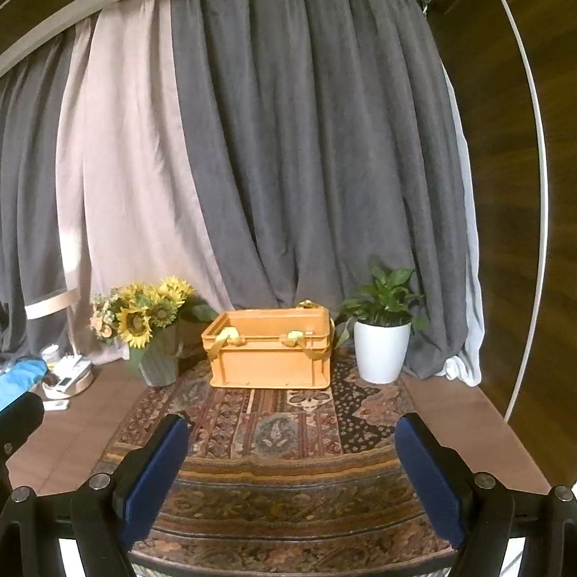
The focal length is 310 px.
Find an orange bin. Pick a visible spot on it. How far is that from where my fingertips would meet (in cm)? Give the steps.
Where the fingertips would meet: pixel (292, 417), depth ~ 12.9 cm
Orange bin: pixel (257, 348), depth ~ 70.0 cm
Forward = object depth - fingertip depth = 70.0 - 12.9 = 57.1 cm
Right of the fingertips ~ -7.6 cm
Down from the fingertips ~ 0.1 cm
Distance = sqrt(forward**2 + right**2 + down**2) = sqrt(57.1**2 + (-7.6)**2 + 0.1**2) = 57.6 cm
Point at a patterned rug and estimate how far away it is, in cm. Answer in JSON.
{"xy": [290, 500], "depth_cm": 43.2}
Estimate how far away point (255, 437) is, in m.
0.58
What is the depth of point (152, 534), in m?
0.36
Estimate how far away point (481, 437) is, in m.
0.52
